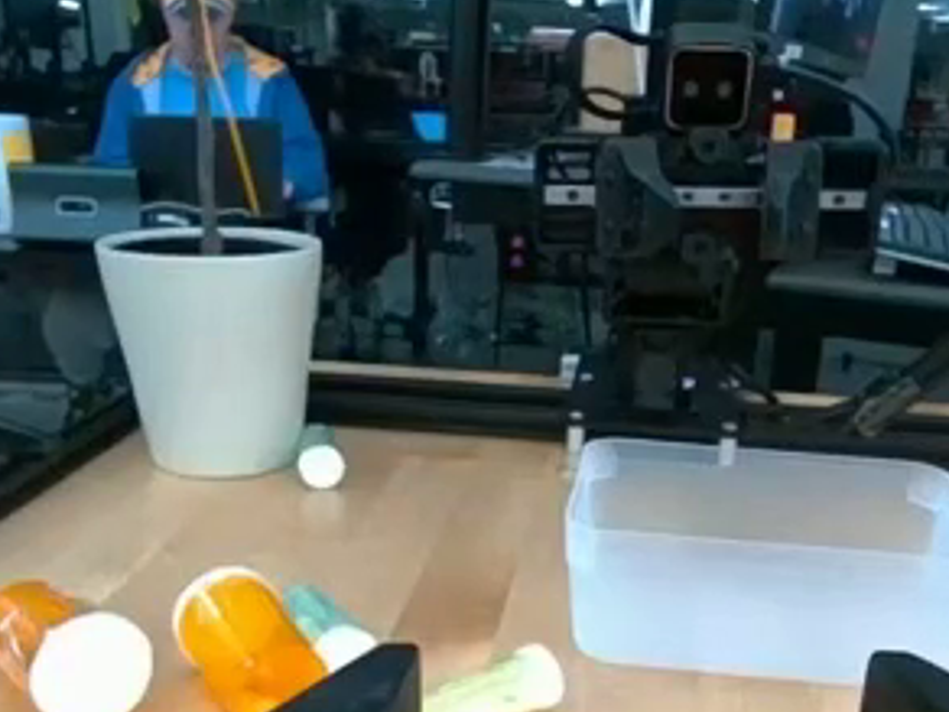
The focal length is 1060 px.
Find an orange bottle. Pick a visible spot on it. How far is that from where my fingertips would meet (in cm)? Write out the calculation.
Where the fingertips would meet: at (650, 702), depth ≈ 11.0 cm
Orange bottle: at (235, 635), depth ≈ 41.7 cm
Ahead = object depth − fingertip depth = 41.7 − 11.0 = 30.7 cm
Right of the fingertips ≈ -13.6 cm
Down from the fingertips ≈ 2.7 cm
Straight-line distance = √(ahead² + right² + down²) = √(30.7² + (-13.6)² + 2.7²) = 33.7 cm
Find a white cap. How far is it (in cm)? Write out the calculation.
Location: (92, 668)
Edge pixels: (41, 647), (140, 696)
Apparent size = √((140 − 41)² + (696 − 647)²) = 110 px
True size ≈ 4.3 cm
Distance = focal length × true size ÷ apparent size = 1060 × 4.3 ÷ 110 = 41.4 cm
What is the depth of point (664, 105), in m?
0.563
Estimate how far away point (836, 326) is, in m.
1.094
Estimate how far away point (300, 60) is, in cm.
268.1
